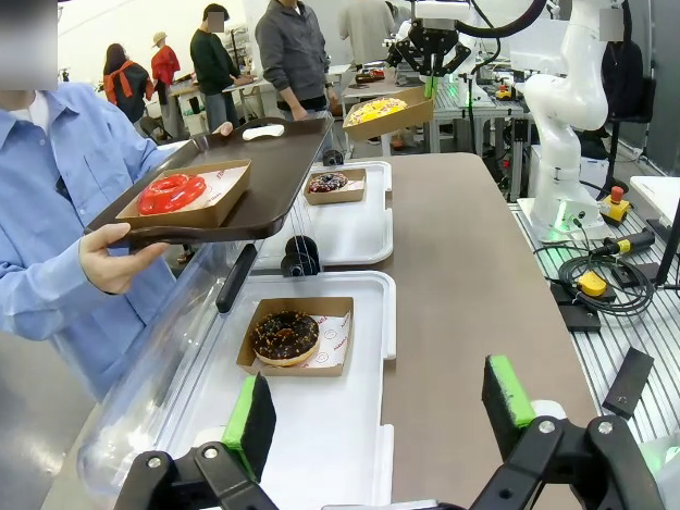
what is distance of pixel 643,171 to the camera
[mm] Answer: 2876 millimetres
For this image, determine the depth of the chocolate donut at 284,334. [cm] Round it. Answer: 52 centimetres
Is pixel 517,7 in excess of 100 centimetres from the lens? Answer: Yes
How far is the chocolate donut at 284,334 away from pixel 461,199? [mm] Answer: 524 millimetres
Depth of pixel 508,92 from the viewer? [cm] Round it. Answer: 221 centimetres
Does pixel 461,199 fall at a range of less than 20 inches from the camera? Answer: No
